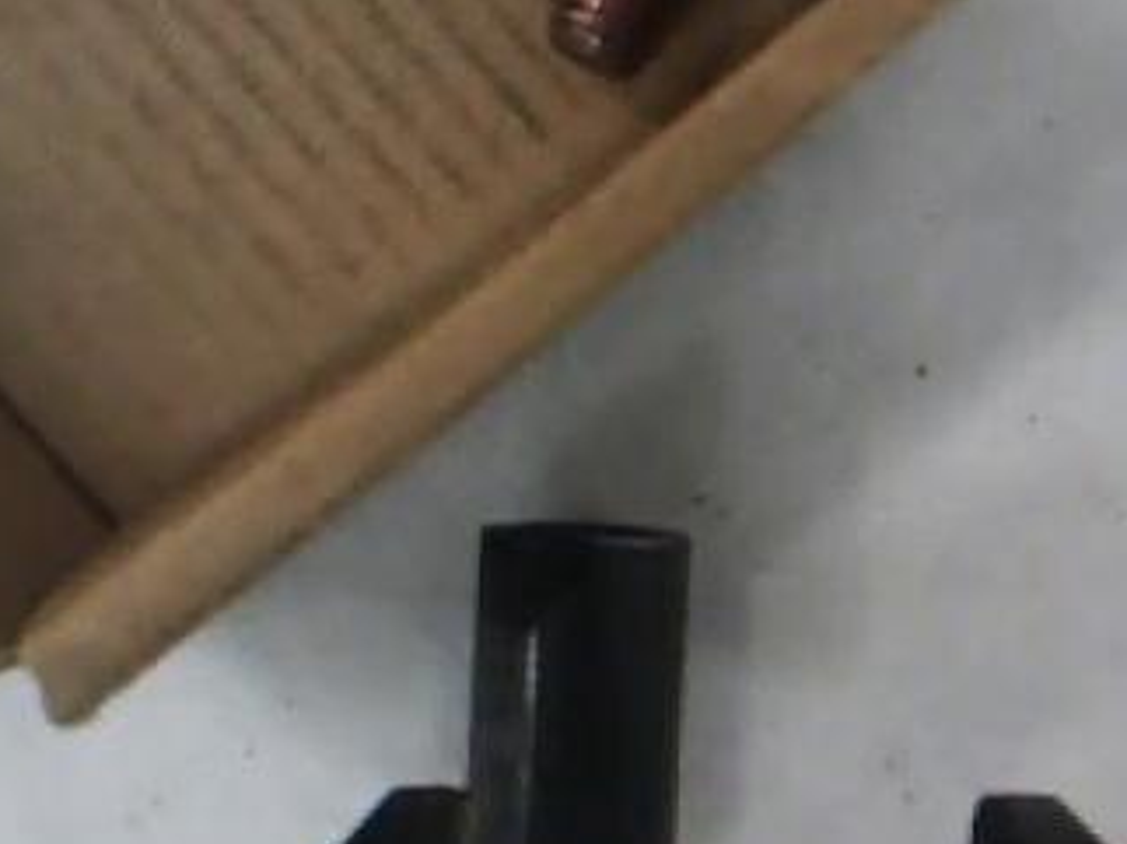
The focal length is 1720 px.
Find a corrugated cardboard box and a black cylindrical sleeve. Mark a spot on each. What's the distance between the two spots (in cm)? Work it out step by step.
Corrugated cardboard box: pixel (99, 82), depth ≈ 15.2 cm
Black cylindrical sleeve: pixel (575, 744), depth ≈ 14.0 cm
Offset across the image ≈ 7.0 cm
Depth offset = 15.2 - 14.0 = 1.2 cm
Distance = √(offset across the image² + depth offset²) = √(7.0² + 1.2²) = 7.1 cm
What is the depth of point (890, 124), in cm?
15.7
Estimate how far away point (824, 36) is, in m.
0.116
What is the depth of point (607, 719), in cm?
14.1
